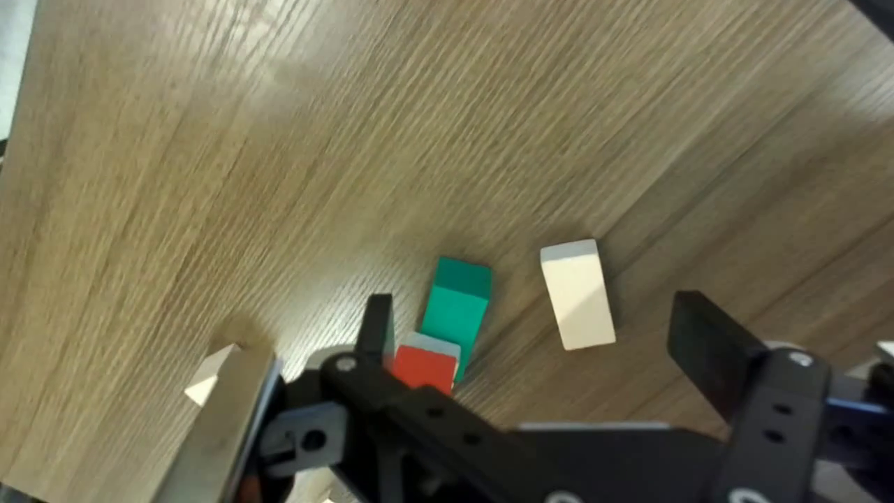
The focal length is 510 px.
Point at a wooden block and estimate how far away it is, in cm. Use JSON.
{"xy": [580, 300], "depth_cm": 27.2}
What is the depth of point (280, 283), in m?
0.31
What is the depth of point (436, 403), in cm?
9.4
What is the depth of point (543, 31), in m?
0.22
